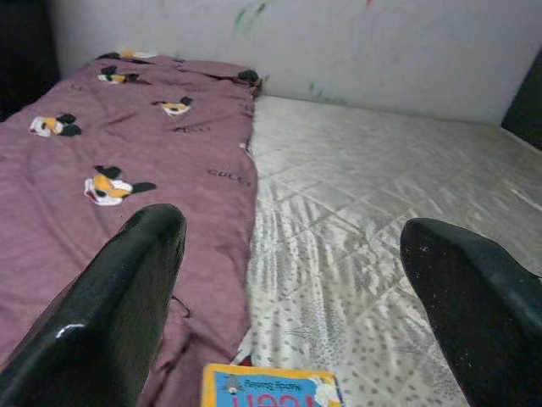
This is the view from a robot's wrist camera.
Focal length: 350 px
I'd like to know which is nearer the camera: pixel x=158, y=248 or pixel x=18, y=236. pixel x=158, y=248
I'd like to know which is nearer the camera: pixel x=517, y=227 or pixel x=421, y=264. pixel x=421, y=264
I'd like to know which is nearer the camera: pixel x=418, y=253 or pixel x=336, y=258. pixel x=418, y=253
